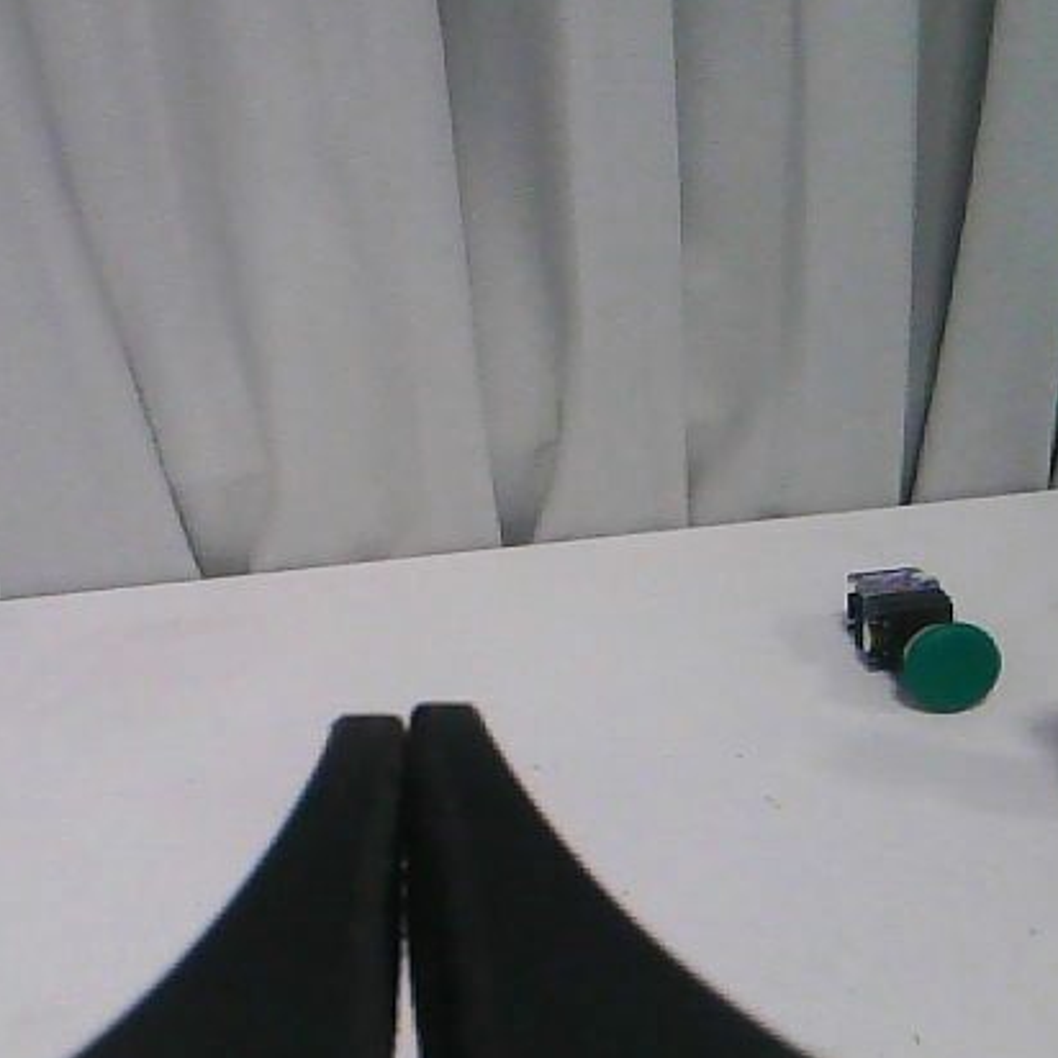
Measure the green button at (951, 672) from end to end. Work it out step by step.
True size ≈ 3.4 cm
Edge pixels: (951, 625), (951, 710)
Size in the image = 710 − 625 = 85 px
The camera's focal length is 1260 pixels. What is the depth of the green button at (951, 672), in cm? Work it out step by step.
Depth = focal length × true size / size in the image = 1260 × 3.4 / 85 = 50.4 cm
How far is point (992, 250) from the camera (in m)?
0.618
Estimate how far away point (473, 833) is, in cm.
9.4
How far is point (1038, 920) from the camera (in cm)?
39.6
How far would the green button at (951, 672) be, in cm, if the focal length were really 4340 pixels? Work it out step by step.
Depth = focal length × true size / size in the image = 4340 × 3.4 / 85 = 173.6 cm
